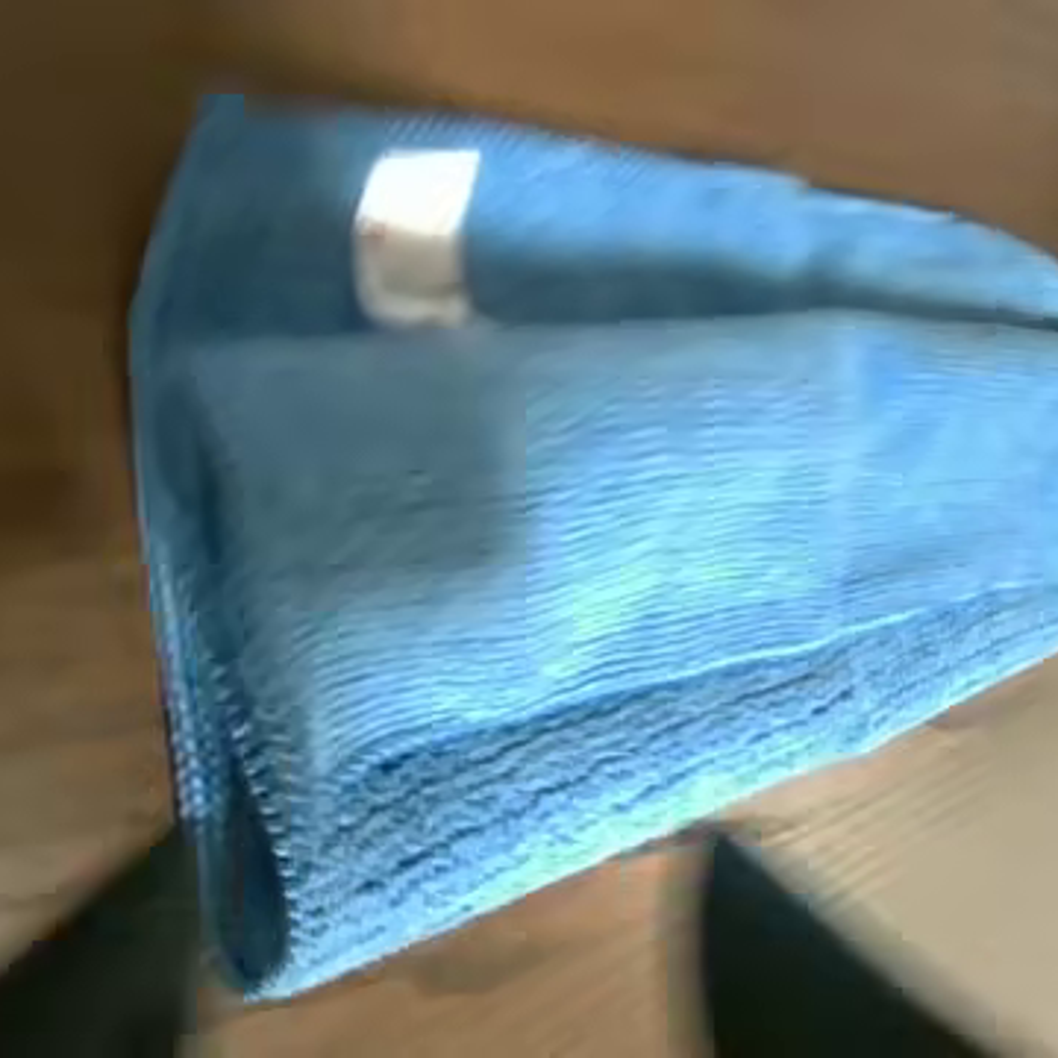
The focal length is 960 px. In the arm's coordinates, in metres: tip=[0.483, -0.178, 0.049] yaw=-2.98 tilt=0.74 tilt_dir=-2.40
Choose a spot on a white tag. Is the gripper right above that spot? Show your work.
White tag: pixel (409, 277)
Going straight down, the gripper lands at: (236, 754)
Offset right in the picture ~ 0.037 m
Offset up in the picture ~ 0.070 m
Picture right, in the arm's axes = (cos(yaw), sin(yaw)) = (cos(-2.98), sin(-2.98)) = (-0.987, -0.161)
Picture up, in the arm's axes = (-sin(yaw), cos(yaw)) = (0.161, -0.987)
Move = offset right * picture right + offset up * picture up = 0.037 * (-0.987, -0.161) + 0.070 * (0.161, -0.987) = (-0.025, -0.075) m
New position = tip + move = (0.483, -0.178) + (-0.025, -0.075) = (0.458, -0.253) m
Length of the move = sqrt((-0.025)**2 + (-0.075)**2) = 0.079 m
Lined up (within 0.02 m)? 0.079 >= 0.02, so no
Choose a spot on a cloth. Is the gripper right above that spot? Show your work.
Cloth: pixel (598, 548)
Going straight down, the gripper lands at: (236, 754)
Offset right in the picture ~ 0.060 m
Offset up in the picture ~ 0.027 m
Picture right, in the arm's axes = (cos(yaw), sin(yaw)) = (cos(-2.98), sin(-2.98)) = (-0.987, -0.161)
Picture up, in the arm's axes = (-sin(yaw), cos(yaw)) = (0.161, -0.987)
Move = offset right * picture right + offset up * picture up = 0.060 * (-0.987, -0.161) + 0.027 * (0.161, -0.987) = (-0.055, -0.036) m
New position = tip + move = (0.483, -0.178) + (-0.055, -0.036) = (0.428, -0.214) m
Length of the move = sqrt((-0.055)**2 + (-0.036)**2) = 0.066 m
Lined up (within 0.02 m)? 0.066 >= 0.02, so no
